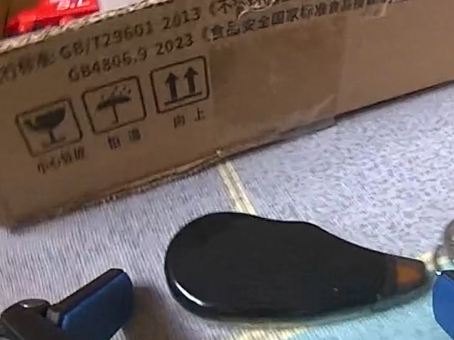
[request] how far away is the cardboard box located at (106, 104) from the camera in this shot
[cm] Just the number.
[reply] 14.7
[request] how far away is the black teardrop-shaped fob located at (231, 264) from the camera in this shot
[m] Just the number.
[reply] 0.147
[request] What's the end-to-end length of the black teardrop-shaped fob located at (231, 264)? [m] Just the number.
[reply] 0.086
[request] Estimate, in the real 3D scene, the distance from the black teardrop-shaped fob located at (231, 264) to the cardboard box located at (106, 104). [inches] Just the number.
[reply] 2.6
